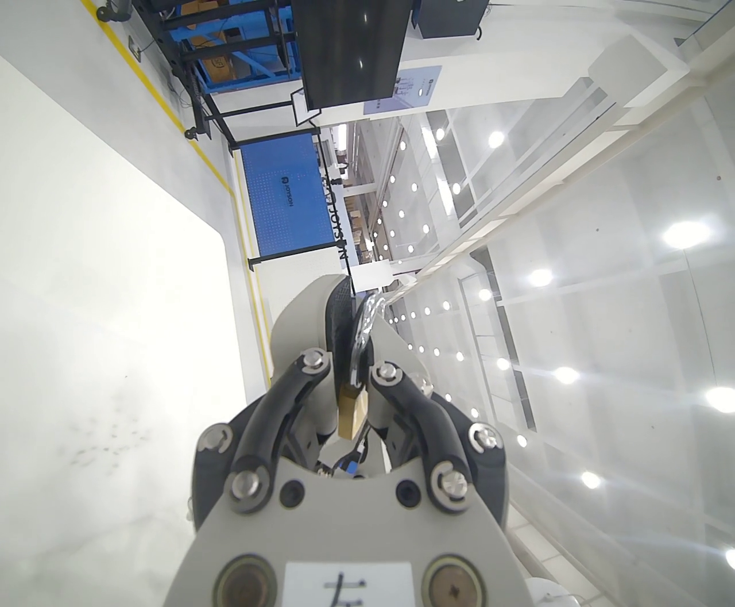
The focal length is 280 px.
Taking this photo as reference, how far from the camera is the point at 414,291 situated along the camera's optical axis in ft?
33.558

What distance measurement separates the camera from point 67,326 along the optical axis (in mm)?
243

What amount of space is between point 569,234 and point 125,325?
7.908 m

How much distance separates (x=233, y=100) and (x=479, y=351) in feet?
27.806

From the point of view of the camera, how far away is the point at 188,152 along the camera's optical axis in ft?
6.935

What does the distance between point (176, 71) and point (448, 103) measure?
310.8 cm

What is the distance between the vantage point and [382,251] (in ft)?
31.405

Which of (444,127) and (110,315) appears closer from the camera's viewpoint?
(110,315)

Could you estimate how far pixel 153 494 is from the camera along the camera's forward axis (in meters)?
0.310

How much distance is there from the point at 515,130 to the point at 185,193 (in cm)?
743.8

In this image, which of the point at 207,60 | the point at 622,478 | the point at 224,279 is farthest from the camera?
the point at 622,478

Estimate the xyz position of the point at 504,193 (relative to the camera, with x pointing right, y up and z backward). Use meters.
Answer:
(3.612, 2.705, -6.601)

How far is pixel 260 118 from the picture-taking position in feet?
10.003

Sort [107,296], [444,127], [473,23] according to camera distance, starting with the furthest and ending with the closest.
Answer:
[444,127] → [473,23] → [107,296]

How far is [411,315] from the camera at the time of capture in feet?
34.707

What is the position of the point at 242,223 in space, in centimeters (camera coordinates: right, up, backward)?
(-136.5, 95.4, -324.0)

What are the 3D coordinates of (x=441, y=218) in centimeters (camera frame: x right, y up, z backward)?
(258.3, 262.5, -835.8)

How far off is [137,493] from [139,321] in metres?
0.200

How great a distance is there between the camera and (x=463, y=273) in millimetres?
8664

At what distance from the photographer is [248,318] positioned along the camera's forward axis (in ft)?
9.493

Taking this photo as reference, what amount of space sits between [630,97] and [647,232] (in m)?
3.043

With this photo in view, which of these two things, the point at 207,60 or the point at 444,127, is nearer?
the point at 207,60
